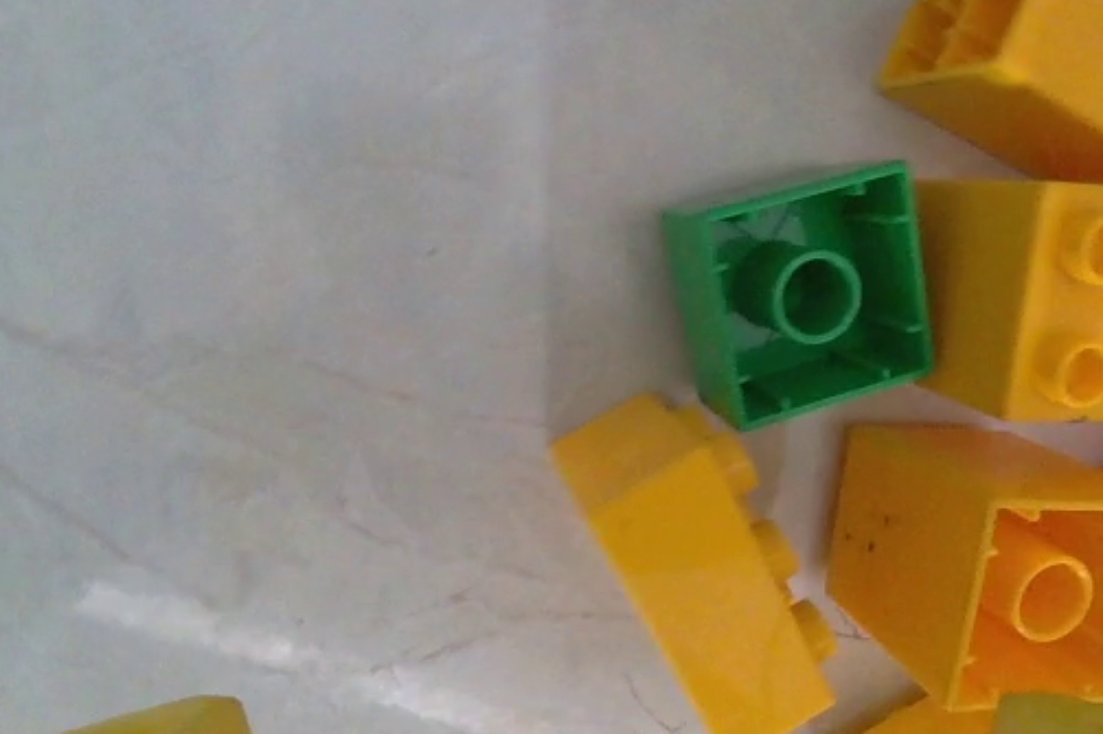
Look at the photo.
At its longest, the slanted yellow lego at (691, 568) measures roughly 2.2 in.
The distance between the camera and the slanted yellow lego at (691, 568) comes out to 4.6 in.
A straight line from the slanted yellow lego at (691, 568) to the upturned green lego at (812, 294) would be 1.8 in long.
